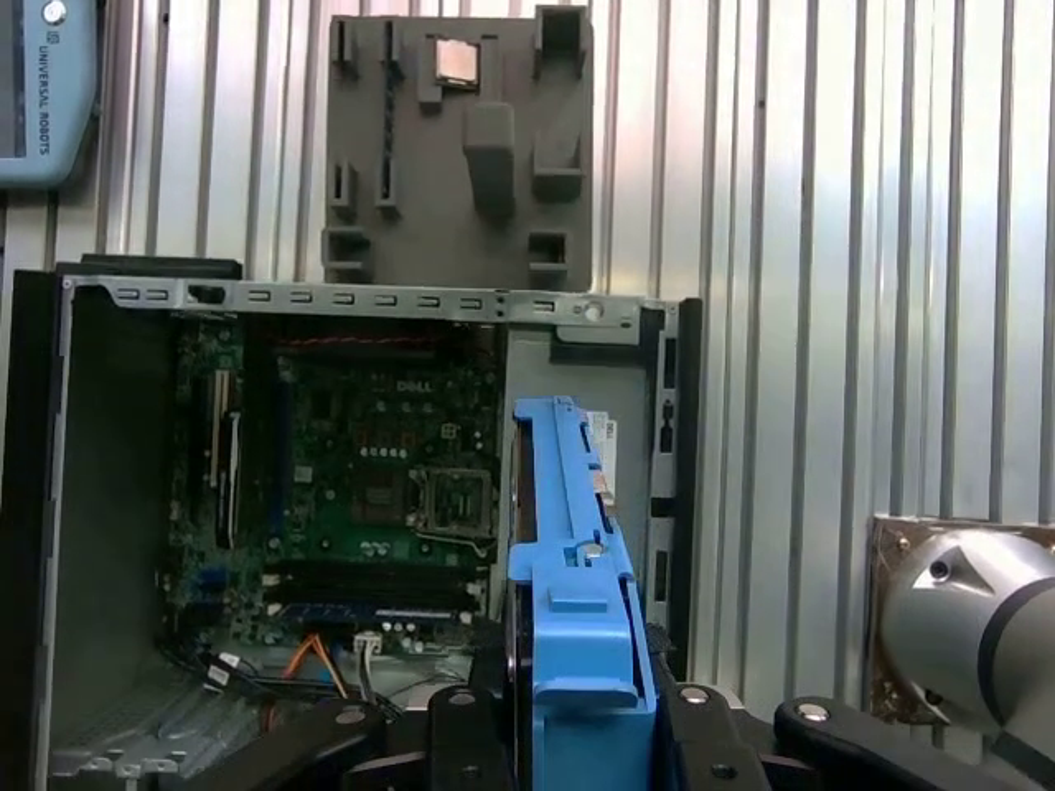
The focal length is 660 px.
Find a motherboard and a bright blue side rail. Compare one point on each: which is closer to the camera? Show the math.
Motherboard: pixel (335, 454), depth ≈ 49.0 cm
Bright blue side rail: pixel (590, 674), depth ≈ 11.9 cm
Depths: 11.9 < 49.0
Closer to the camera: bright blue side rail
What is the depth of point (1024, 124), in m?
0.523
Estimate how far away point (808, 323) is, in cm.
51.7
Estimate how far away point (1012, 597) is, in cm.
42.1
